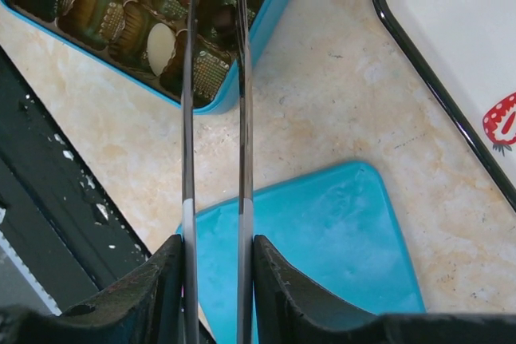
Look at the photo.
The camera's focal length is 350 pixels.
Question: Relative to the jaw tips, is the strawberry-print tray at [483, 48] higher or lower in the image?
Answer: higher

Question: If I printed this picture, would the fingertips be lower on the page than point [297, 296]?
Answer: no

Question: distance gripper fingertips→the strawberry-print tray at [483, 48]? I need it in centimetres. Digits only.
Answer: 24.3

